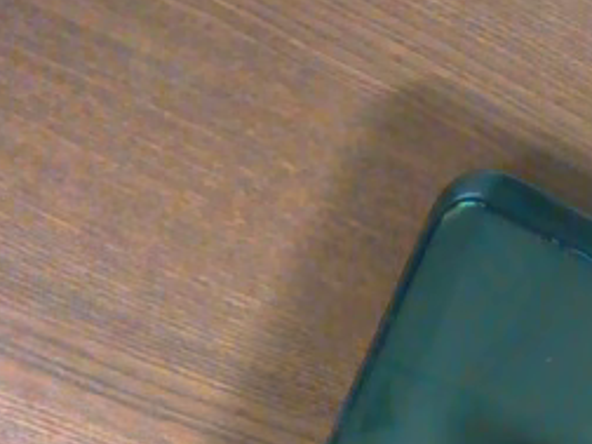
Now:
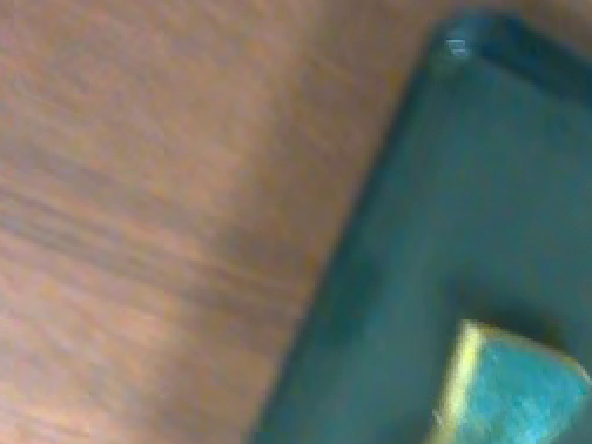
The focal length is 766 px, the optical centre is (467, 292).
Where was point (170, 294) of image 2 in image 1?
[194, 433]
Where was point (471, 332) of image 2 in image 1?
out of view
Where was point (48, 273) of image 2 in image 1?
[81, 415]
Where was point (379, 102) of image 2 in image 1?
[394, 252]
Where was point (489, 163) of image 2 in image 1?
[497, 307]
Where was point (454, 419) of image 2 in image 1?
out of view
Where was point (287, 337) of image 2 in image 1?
out of view
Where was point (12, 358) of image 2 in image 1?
out of view
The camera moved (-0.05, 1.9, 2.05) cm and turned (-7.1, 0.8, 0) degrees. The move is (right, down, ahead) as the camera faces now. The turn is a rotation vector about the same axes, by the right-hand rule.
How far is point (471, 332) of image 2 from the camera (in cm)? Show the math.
In image 1: out of view, so can't triangulate
Estimated depth ≈ 32.0 cm
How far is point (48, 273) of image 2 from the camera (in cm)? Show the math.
In image 1: (81, 415)
Lens distortion: small
Corrected for the turn = (81, 415) rotated by (7.1, -0.8, 0) degrees = (72, 320)
Parallax in y = 320 − 273 = 47 px
Pixels from centre = 320 − 292 = 28 px
Depth = (focal length × move down − pixels from centre × move ahead) / parallax = (766 × 1.9 − 28 × 2.05) / 47 = (1455.4 − 57.4) / 47 = 1398 / 47 = 29.7 cm
